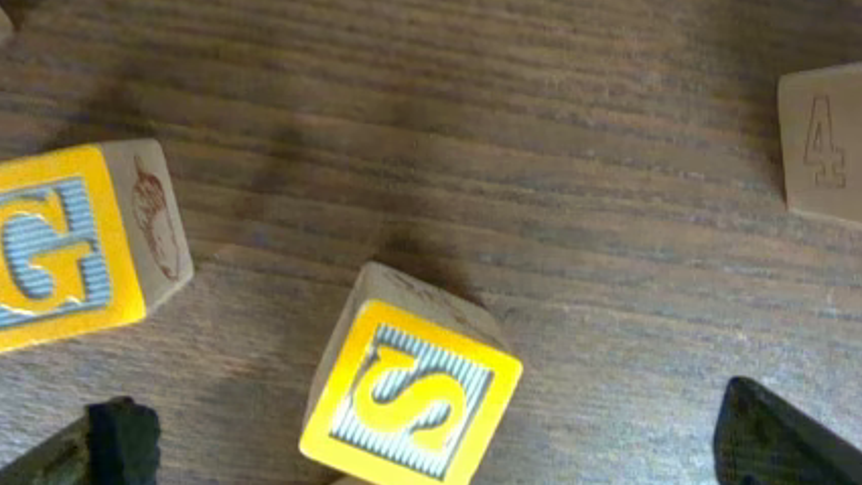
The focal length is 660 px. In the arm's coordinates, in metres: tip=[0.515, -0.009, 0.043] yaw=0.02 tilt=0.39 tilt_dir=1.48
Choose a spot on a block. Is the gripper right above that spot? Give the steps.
Block: pixel (59, 240)
Where the gripper would land: (403, 386)
Gap right in the image: about -0.058 m
Gap up in the image: about 0.025 m
Image right, in the arm's axes = (cos(yaw), sin(yaw)) = (cos(0.02), sin(0.02)) = (1.000, 0.020)
Image up, in the arm's axes = (-sin(yaw), cos(yaw)) = (-0.020, 1.000)
Move = gap right * image right + gap up * image up = -0.058 * (1.000, 0.020) + 0.025 * (-0.020, 1.000) = (-0.059, 0.024) m
New position = tip + move = (0.515, -0.009) + (-0.059, 0.024) = (0.456, 0.015) m
Length of the move = sqrt((-0.059)^2 + 0.024^2) = 0.064 m
Lined up (within 0.02 m)? 0.064 >= 0.02, so no
